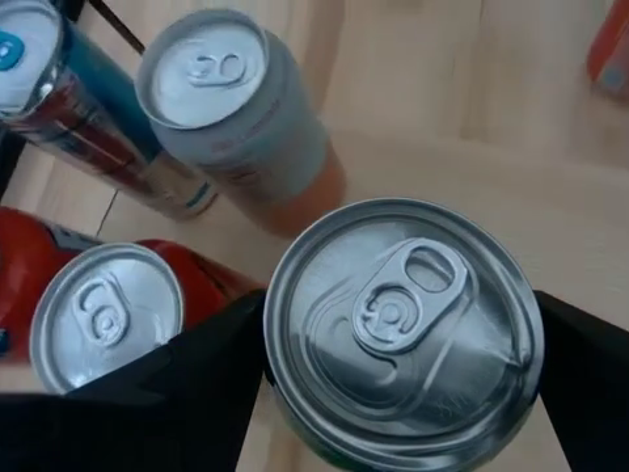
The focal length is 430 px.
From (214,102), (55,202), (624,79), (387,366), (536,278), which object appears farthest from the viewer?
(55,202)

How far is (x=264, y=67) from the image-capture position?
160mm

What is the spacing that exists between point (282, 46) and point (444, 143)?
0.135m

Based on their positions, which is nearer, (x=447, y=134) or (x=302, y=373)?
(x=302, y=373)

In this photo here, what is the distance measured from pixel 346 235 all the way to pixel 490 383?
44 mm

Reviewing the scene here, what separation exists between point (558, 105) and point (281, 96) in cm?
23.3

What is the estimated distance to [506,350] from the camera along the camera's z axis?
0.082m

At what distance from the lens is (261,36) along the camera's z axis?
0.164 meters

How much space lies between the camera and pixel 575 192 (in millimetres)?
234

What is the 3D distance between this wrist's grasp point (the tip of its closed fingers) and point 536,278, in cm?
15.7

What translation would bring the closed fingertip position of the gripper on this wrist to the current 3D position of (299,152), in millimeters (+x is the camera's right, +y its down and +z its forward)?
(-27, -57, 80)

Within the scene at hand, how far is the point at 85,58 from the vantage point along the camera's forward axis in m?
0.180

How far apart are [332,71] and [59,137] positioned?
0.733ft

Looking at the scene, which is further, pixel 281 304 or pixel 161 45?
pixel 161 45

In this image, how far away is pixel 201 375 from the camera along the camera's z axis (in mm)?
70

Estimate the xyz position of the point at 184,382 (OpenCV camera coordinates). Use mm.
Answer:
(-19, 22, 64)

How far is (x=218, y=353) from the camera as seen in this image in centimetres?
7.5

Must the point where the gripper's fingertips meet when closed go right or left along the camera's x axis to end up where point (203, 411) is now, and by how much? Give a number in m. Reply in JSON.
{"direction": "left", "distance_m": 0.039}

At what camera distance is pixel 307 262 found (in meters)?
0.098

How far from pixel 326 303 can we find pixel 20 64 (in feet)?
0.534

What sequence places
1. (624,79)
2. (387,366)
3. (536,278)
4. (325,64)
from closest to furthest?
(387,366) < (536,278) < (624,79) < (325,64)

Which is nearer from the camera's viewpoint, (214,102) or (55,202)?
(214,102)

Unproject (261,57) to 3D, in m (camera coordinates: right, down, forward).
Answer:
(-0.020, -0.067, 0.163)

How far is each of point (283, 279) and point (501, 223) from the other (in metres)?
0.186

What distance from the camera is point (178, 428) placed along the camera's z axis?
64 millimetres

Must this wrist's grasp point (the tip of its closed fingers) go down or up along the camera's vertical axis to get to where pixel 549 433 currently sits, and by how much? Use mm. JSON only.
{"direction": "down", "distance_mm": 81}

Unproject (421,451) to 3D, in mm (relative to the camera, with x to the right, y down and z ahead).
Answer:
(21, 41, 79)
